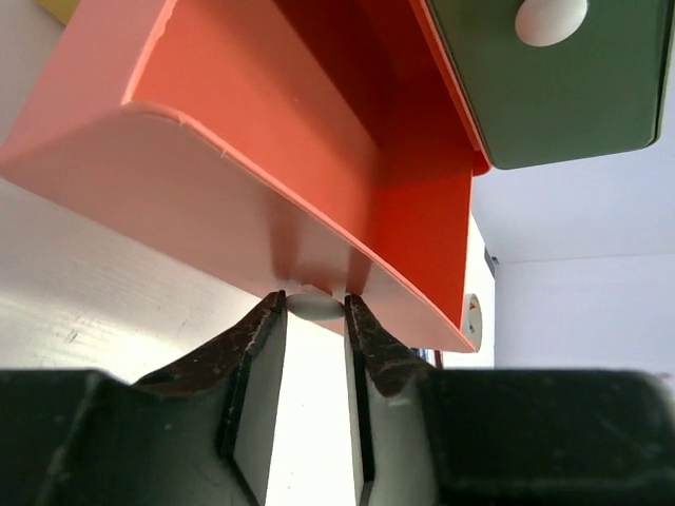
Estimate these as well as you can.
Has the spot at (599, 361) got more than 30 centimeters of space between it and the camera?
Yes.
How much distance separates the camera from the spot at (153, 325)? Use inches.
Around 8.2 inches.
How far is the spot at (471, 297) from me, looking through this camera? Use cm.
59.6 centimeters or so.
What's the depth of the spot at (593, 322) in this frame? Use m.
It's roughly 0.873 meters from the lens.
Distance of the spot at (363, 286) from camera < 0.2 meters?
Yes.
